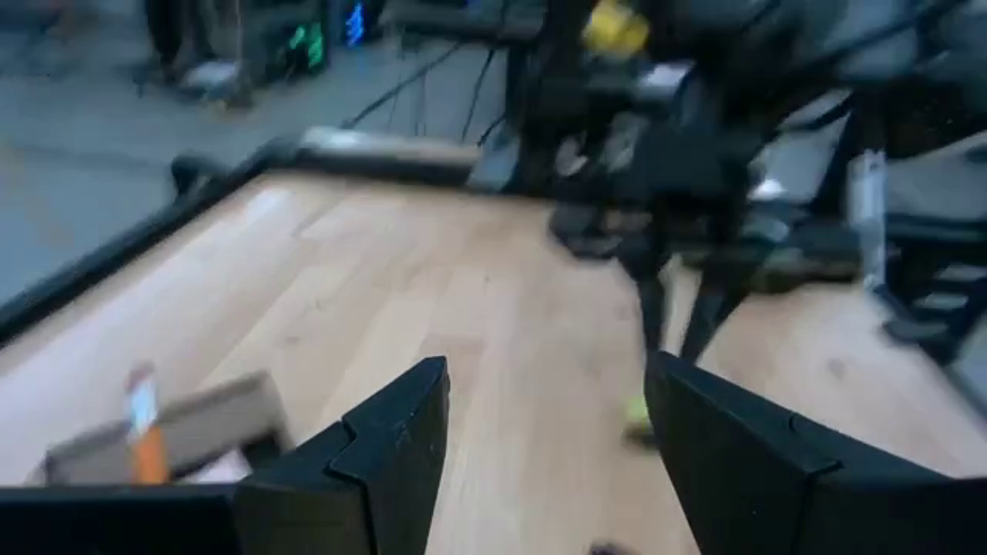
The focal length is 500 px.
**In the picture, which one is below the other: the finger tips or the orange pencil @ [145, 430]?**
the orange pencil @ [145, 430]

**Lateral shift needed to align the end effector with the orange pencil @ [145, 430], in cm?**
12.8 to the left

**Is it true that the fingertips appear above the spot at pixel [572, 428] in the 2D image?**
yes

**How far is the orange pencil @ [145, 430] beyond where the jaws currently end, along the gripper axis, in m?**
0.041

